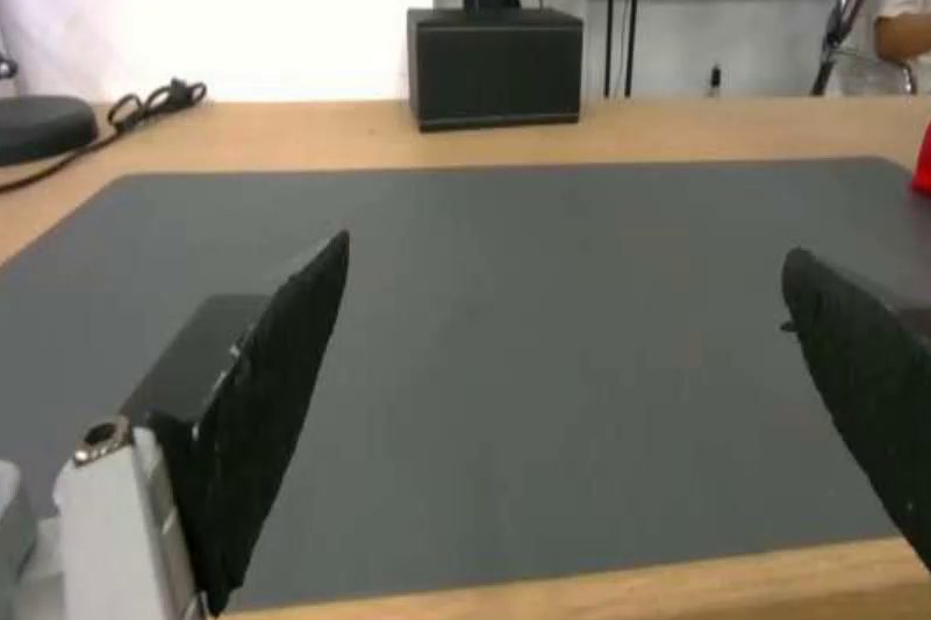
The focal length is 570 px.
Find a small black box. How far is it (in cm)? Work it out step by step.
Location: (488, 69)
Edge pixels: (409, 70), (580, 70)
Apparent size = 580 - 409 = 171 px
Real size: about 20.4 cm
Depth = focal length * real size / apparent size = 570 * 20.4 / 171 = 68.0 cm
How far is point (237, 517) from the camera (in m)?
0.09
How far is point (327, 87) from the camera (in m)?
0.79
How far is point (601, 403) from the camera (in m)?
0.30
